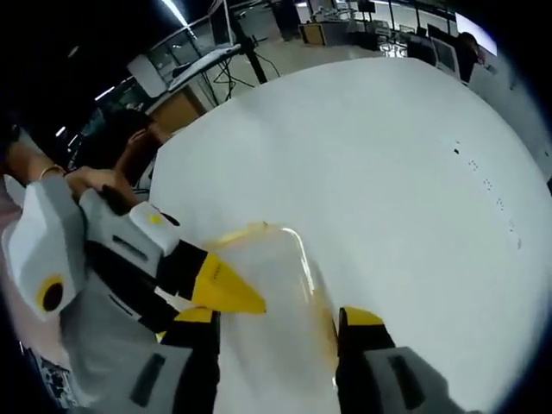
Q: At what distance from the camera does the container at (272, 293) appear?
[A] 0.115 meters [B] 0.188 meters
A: B
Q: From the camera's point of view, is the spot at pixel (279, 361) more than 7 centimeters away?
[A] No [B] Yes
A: B
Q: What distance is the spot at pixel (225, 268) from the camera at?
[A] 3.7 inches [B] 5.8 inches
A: A
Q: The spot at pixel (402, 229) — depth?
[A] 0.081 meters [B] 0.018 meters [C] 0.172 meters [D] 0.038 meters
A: C
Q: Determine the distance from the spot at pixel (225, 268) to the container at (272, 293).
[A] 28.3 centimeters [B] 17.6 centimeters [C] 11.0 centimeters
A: C
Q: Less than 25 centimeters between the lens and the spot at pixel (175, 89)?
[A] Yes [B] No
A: B
